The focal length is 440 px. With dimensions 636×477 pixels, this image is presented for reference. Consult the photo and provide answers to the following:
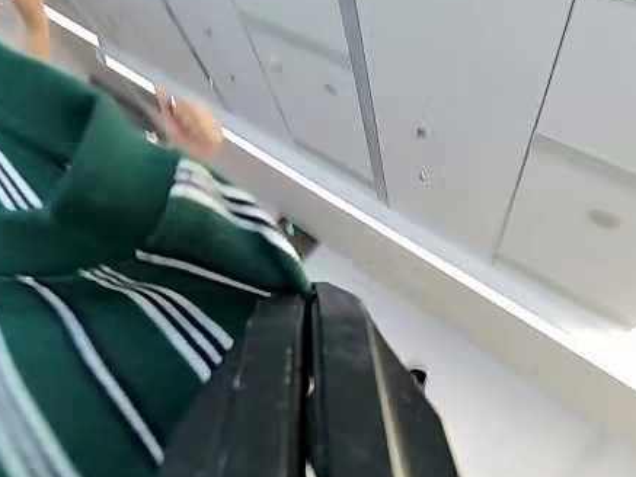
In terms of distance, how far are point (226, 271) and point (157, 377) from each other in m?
0.03

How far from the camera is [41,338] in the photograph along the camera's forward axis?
0.11 m

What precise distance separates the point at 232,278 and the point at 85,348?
0.04 meters

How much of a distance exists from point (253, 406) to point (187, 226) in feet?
0.16

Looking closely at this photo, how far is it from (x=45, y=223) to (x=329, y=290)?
0.244ft

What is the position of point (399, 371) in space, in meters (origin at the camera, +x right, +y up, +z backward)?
(0.013, -0.021, -0.069)

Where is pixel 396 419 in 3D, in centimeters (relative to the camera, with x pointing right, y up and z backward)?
(1.1, -2.5, -6.1)

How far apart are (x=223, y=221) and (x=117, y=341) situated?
4.1 centimetres

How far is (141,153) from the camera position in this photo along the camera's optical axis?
105 mm

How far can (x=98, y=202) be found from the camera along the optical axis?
105mm

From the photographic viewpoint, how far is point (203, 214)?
9.7 centimetres

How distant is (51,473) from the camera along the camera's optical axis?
102 millimetres

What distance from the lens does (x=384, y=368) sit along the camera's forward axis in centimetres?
6.8

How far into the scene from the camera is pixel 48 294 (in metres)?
0.11

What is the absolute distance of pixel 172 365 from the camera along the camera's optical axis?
0.341ft

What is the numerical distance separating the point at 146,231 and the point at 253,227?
30 mm

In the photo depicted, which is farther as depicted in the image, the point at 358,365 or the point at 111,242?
the point at 111,242

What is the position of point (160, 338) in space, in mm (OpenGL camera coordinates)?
(-37, -24, -106)

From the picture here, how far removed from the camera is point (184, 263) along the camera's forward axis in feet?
0.34
